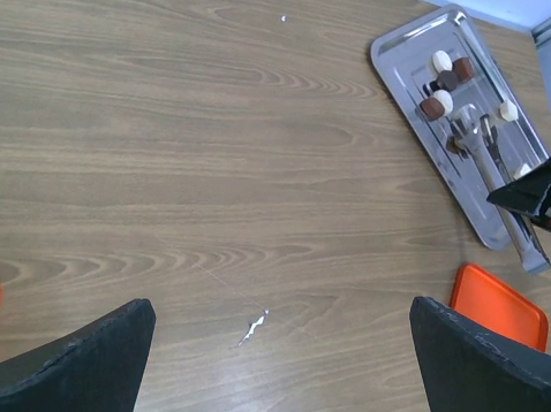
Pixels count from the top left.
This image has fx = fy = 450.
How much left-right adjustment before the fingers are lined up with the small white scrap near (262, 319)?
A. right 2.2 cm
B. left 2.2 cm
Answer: B
